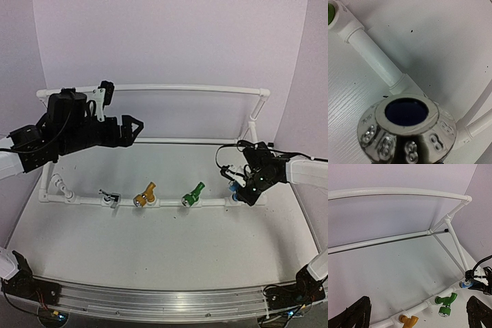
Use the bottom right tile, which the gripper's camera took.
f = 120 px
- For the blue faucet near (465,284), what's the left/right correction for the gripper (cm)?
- 18.9 centimeters right
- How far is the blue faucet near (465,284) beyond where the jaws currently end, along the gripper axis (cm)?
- 26.4 centimeters
